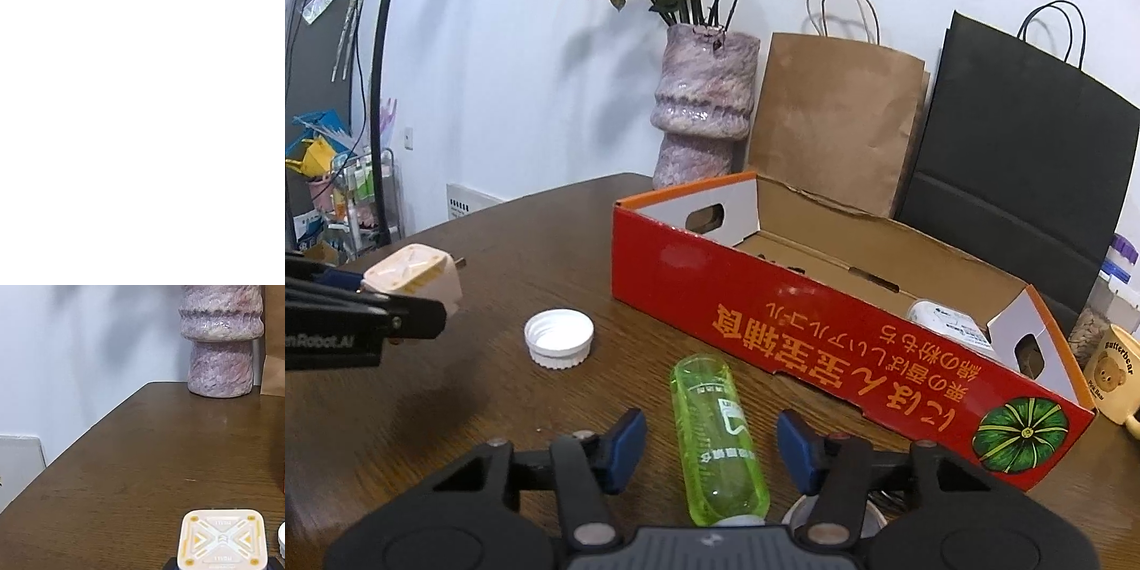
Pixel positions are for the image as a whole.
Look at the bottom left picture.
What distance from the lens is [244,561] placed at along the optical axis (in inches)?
4.85

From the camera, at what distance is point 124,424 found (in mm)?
469

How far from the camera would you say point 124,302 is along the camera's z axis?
651 millimetres

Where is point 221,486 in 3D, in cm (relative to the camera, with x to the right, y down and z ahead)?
(7.3, 5.5, 30.0)

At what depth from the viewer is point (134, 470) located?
0.350m

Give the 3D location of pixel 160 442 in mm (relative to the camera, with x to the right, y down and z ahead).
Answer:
(22, 18, 405)

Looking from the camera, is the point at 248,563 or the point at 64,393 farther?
the point at 64,393

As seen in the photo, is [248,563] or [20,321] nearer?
[248,563]

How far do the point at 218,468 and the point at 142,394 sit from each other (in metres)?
0.283

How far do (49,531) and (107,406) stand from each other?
50.8 cm

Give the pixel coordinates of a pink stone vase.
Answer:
[222,318]

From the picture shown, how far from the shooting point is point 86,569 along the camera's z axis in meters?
0.226

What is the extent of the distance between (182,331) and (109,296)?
0.233 metres

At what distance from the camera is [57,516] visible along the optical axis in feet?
0.961

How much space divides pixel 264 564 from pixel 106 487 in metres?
0.222

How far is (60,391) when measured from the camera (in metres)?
0.799

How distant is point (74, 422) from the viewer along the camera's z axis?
81.8cm
